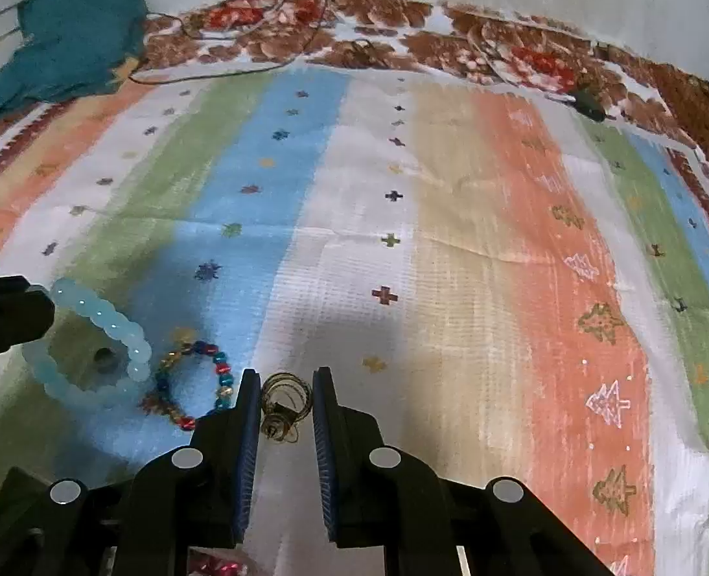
Between point column 22, row 253 and point column 435, row 146, the one closer to the camera is point column 22, row 253.
Between point column 253, row 546 and point column 503, row 375, the one closer to the camera is point column 253, row 546.
Between point column 598, row 519 and point column 406, row 54, the one closer to the camera is point column 598, row 519.
Relative to the camera, point column 513, row 6 sits at a depth of 70.0 cm.
Straight-line distance, point column 503, row 375 to point column 22, row 253: 46.1 cm.
The actual distance between point column 598, row 519 and point column 435, row 146 is close to 40.7 cm.
Measured in 3D, the distance from point column 406, row 54 to point column 253, row 546 is 74.9 cm.
